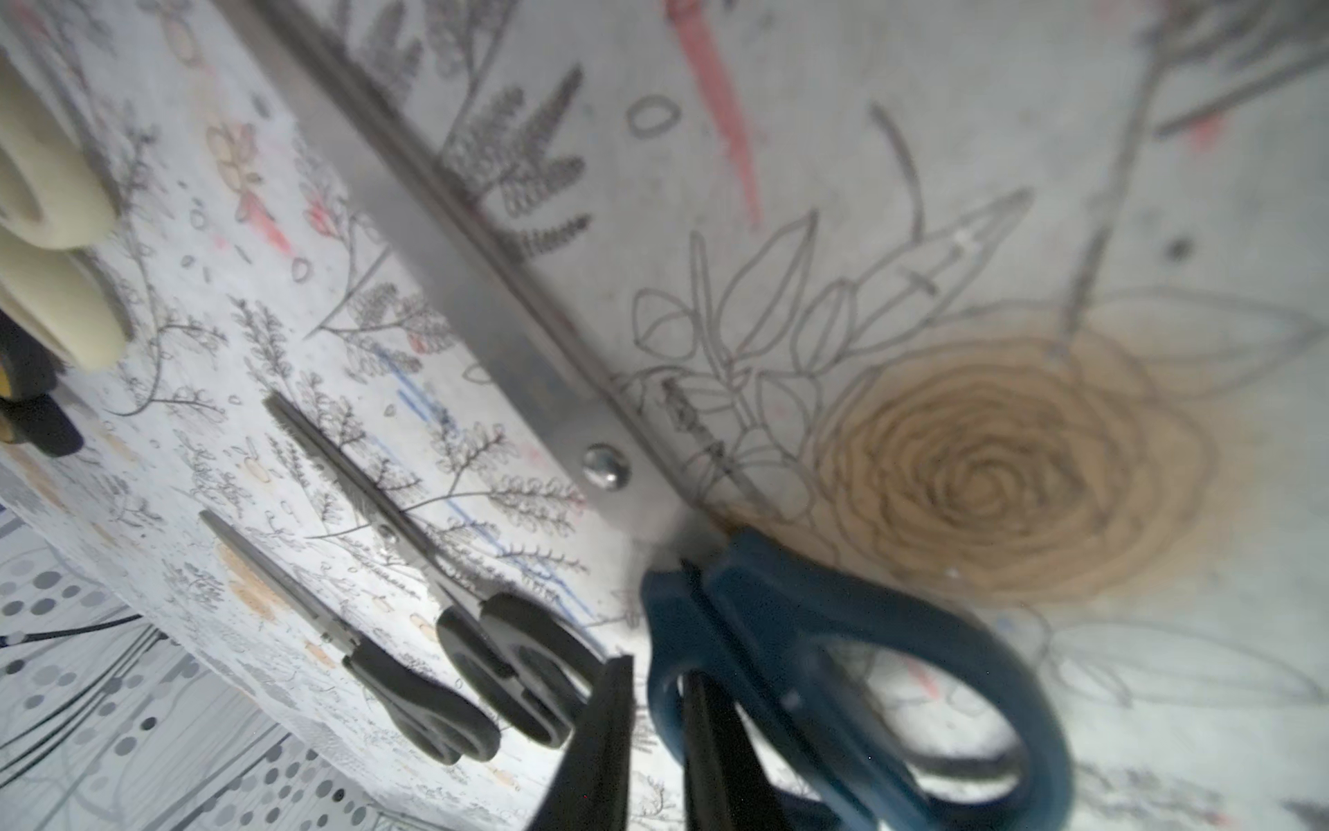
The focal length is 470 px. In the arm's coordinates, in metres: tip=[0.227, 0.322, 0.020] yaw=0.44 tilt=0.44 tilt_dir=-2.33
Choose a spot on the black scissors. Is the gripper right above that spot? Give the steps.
Black scissors: pixel (445, 725)
Where the gripper would land: (660, 680)
Offset right in the image ≈ -0.094 m
Offset up in the image ≈ -0.108 m
Image right, in the arm's axes = (cos(yaw), sin(yaw)) = (cos(0.44), sin(0.44)) = (0.905, 0.426)
Image up, in the arm's axes = (-sin(yaw), cos(yaw)) = (-0.426, 0.905)
Move = offset right × image right + offset up × image up = -0.094 × (0.905, 0.426) + (-0.108) × (-0.426, 0.905) = (-0.039, -0.138) m
Target = tip + move = (0.227, 0.322) + (-0.039, -0.138) = (0.188, 0.184) m
Length of the move = √((-0.039)² + (-0.138)²) = 0.143 m
Lined up (within 0.02 m)? 0.143 ≥ 0.02, so no
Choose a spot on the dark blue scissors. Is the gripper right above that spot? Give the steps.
Dark blue scissors: pixel (749, 613)
Where the gripper would land: (660, 680)
Offset right in the image ≈ 0.015 m
Offset up in the image ≈ 0.026 m
Image right, in the arm's axes = (cos(yaw), sin(yaw)) = (cos(0.44), sin(0.44)) = (0.905, 0.426)
Image up, in the arm's axes = (-sin(yaw), cos(yaw)) = (-0.426, 0.905)
Move = offset right × image right + offset up × image up = 0.015 × (0.905, 0.426) + 0.026 × (-0.426, 0.905) = (0.002, 0.030) m
Target = tip + move = (0.227, 0.322) + (0.002, 0.030) = (0.229, 0.352) m
Length of the move = √(0.002² + 0.030²) = 0.030 m
Lined up (within 0.02 m)? 0.030 ≥ 0.02, so no
